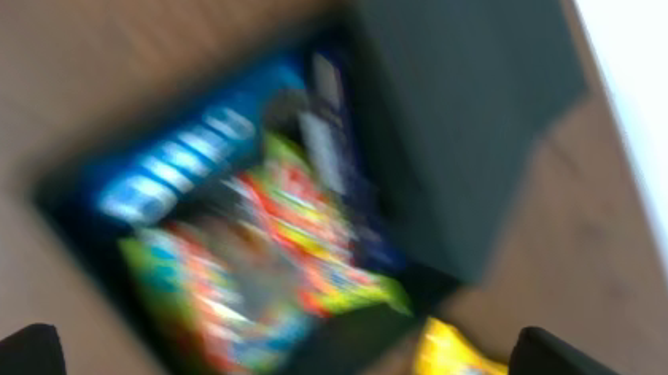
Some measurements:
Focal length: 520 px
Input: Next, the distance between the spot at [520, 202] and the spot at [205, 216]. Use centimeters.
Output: 29.5
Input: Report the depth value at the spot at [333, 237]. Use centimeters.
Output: 31.6
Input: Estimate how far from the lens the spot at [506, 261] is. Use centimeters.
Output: 47.4
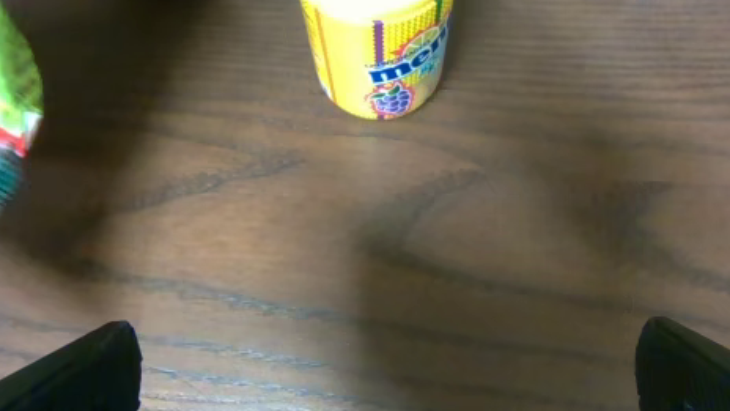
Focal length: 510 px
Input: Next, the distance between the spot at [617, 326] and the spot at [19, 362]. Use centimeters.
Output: 23.1
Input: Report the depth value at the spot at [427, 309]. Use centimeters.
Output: 20.2
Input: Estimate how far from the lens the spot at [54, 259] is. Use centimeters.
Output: 21.7
